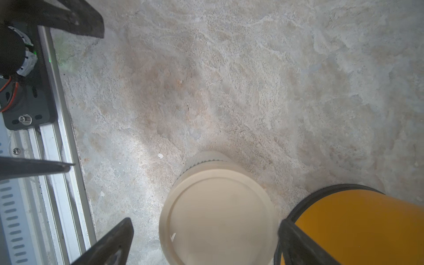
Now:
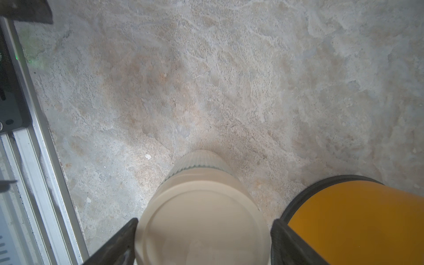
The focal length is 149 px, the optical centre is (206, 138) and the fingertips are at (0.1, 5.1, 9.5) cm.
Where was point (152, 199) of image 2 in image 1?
[173, 187]
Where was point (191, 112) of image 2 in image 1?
[203, 116]
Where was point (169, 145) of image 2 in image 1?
[181, 146]
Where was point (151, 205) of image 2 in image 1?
[172, 192]
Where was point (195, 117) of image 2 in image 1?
[206, 121]
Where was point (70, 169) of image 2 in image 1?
[87, 163]
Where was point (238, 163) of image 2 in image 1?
[245, 166]
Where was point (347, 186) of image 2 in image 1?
[350, 193]
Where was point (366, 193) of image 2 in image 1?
[368, 201]
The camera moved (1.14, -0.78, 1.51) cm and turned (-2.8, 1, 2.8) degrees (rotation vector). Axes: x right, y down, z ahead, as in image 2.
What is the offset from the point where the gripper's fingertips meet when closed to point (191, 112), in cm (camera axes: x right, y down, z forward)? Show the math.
In image 1: (203, 116)
Lens distortion: small
Corrected for the turn = (203, 116) rotated by (2.8, -1, -2.8) degrees = (199, 109)
Disparity in x = 199 - 191 = 8 px, too small to triangulate
Estimated depth ≈ 22.7 cm
Right of the camera ≈ -2.3 cm
Down from the camera ≈ -3.8 cm
Offset = (right, down, depth) - fingertips = (-2.3, -3.8, 22.7) - (0.1, 5.1, 9.5) = (-2.4, -8.9, 13.2) cm
Between the fingers? no
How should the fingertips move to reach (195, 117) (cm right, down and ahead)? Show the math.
In image 1: (206, 121)
Lens distortion: small
Corrected for the turn = (206, 121) rotated by (2.8, -1, -2.8) degrees = (202, 114)
Disparity in x = 202 - 195 = 7 px, too small to triangulate
Estimated depth ≈ 22.7 cm
Right of the camera ≈ -1.7 cm
Down from the camera ≈ -3.0 cm
Offset = (right, down, depth) - fingertips = (-1.7, -3.0, 22.7) - (0.1, 5.1, 9.5) = (-1.8, -8.1, 13.2) cm
Between the fingers? no
